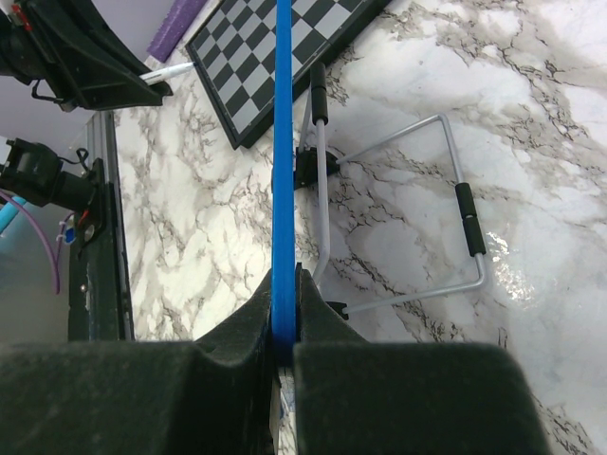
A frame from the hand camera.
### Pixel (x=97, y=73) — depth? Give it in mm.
352 millimeters

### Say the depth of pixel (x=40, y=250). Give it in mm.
779 millimeters

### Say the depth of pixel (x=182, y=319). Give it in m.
0.424 meters

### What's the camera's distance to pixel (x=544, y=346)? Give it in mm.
217 millimeters

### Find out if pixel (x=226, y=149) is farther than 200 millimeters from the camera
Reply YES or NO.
YES

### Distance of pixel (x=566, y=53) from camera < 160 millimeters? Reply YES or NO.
NO

